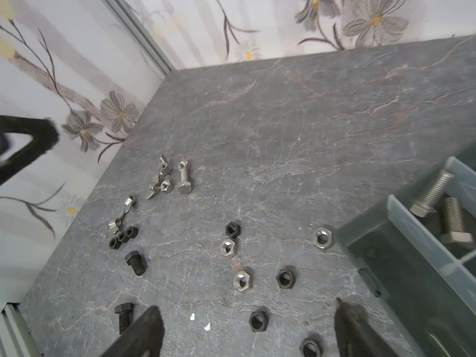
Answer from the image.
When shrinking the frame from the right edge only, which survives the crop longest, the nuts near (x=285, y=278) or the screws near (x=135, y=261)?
the screws
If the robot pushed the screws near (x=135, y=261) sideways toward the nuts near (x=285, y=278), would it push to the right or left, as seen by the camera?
right
